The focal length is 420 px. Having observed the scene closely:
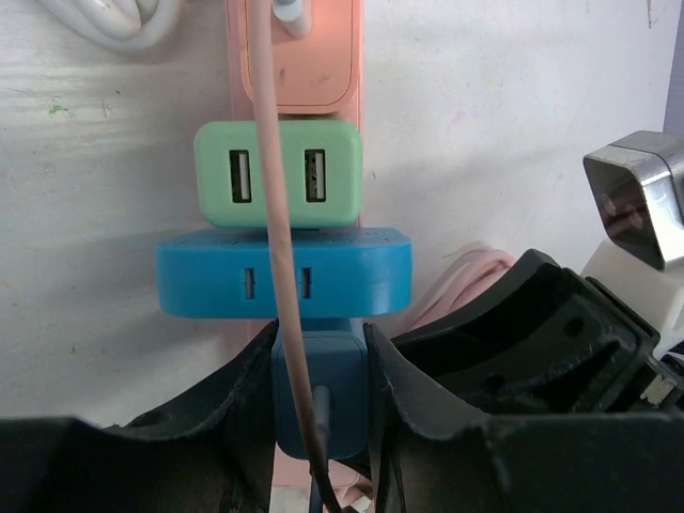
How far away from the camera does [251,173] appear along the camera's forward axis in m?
0.107

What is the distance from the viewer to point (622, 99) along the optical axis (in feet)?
1.280

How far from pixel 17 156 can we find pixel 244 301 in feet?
0.267

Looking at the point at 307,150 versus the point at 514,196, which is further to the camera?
the point at 514,196

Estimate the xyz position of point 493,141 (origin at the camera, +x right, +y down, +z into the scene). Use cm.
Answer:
(9.4, -7.7, 27.0)

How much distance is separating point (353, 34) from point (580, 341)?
11.4 centimetres

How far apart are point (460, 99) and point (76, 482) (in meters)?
0.251

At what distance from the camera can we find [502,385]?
14.3cm

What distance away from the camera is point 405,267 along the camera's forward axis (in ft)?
0.385

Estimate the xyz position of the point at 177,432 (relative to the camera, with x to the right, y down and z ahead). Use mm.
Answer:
(-26, 26, 63)

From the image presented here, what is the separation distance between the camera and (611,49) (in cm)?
35.6

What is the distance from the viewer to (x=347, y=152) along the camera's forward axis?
0.356 feet

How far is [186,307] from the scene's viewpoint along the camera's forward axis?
0.110m

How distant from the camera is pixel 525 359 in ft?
0.461

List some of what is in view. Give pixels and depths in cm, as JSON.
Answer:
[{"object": "blue plug", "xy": [340, 417], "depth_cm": 11.7}, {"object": "wide blue adapter", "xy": [204, 280], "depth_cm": 10.8}]

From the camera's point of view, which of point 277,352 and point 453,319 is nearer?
point 277,352

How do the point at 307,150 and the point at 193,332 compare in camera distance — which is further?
the point at 193,332

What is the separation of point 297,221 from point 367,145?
4.16 inches
